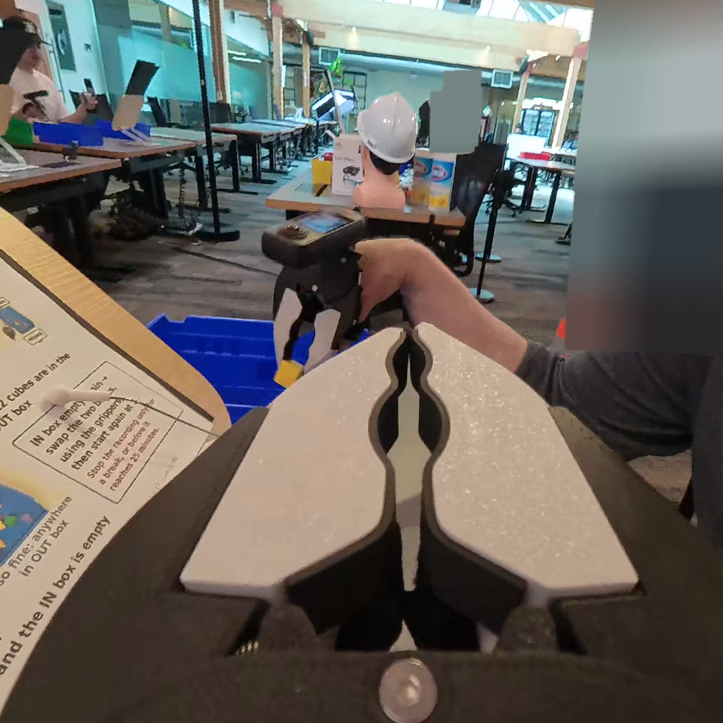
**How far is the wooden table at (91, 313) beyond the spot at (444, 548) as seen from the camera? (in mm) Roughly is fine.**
251 millimeters

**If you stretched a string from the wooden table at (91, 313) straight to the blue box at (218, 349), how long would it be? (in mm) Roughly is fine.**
361 millimeters

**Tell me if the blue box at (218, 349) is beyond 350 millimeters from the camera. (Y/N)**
Y

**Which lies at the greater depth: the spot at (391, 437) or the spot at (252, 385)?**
the spot at (252, 385)

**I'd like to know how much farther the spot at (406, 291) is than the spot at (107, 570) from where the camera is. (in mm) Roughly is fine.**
447 millimeters

